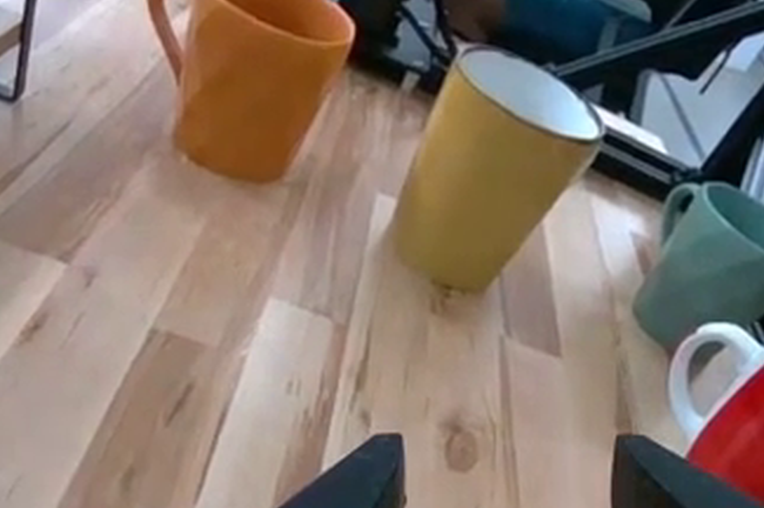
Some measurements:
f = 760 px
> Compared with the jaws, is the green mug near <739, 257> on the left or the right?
Right, no doubt.
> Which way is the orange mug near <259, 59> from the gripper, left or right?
Hmm, left.
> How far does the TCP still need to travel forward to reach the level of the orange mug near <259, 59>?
Approx. 32.6 cm.
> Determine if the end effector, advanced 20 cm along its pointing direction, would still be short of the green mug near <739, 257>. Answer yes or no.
Yes.
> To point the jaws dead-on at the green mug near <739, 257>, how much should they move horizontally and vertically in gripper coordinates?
Move 17.2 cm to the right and 6.0 cm down.
